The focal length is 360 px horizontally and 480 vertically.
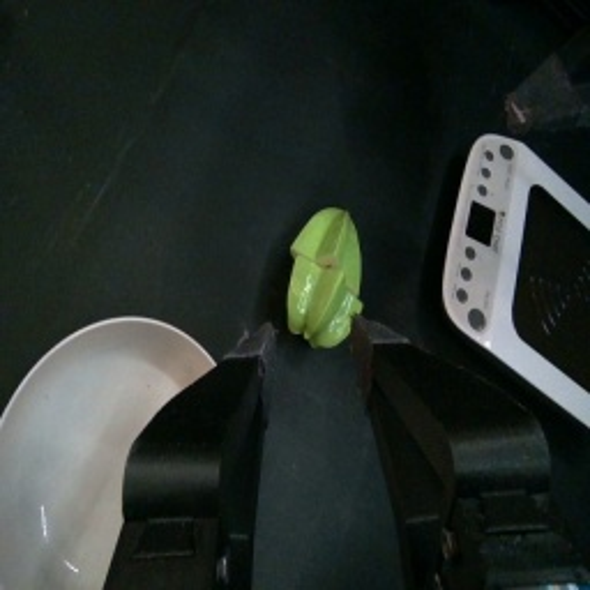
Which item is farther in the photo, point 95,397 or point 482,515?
point 95,397

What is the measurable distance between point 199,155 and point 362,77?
0.557 feet

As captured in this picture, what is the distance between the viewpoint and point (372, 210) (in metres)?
0.305

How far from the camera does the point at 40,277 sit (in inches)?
8.29

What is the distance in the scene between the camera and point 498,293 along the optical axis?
0.954ft

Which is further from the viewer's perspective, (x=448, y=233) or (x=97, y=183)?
(x=448, y=233)

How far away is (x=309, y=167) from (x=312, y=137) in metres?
0.022

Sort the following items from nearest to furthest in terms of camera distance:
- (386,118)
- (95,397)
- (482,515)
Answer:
1. (482,515)
2. (95,397)
3. (386,118)

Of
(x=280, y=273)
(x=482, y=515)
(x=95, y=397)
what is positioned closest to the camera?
(x=482, y=515)

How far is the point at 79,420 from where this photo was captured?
0.201 metres

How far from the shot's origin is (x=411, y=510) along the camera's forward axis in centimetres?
10.2

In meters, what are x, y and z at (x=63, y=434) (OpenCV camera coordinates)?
(-0.128, 0.058, 0.196)

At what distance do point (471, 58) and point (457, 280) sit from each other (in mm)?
227

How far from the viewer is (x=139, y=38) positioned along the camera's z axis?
26.7 cm

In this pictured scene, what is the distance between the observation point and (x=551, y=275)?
31.9 centimetres

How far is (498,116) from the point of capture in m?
0.393

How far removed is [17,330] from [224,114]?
0.571 feet

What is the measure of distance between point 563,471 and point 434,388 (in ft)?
1.030

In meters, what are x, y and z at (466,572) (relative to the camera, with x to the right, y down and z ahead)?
(0.032, 0.040, 0.068)

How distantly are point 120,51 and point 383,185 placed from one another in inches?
8.64

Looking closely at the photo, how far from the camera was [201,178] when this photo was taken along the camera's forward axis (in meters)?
0.259

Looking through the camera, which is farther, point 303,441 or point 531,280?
point 531,280

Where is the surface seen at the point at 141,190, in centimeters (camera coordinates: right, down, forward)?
(-10.5, -5.2, 24.3)
